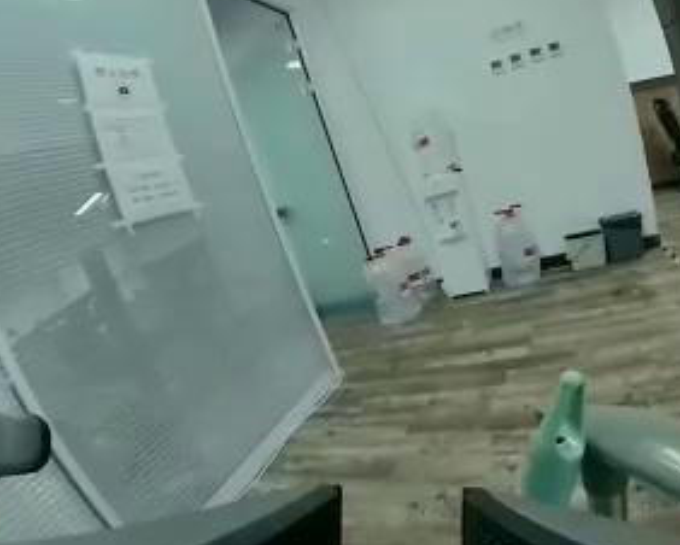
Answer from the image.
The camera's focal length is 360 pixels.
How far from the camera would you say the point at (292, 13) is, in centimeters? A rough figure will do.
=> I'd estimate 243cm.
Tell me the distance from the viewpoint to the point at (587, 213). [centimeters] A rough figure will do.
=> 208cm, roughly.
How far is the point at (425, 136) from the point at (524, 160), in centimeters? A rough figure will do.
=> Just about 68cm.
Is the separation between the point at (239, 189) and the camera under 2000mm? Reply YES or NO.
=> YES
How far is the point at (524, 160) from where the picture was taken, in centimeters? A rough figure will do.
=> The camera is 219cm from the point at (524, 160).
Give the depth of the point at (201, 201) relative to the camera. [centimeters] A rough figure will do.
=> Close to 150cm.
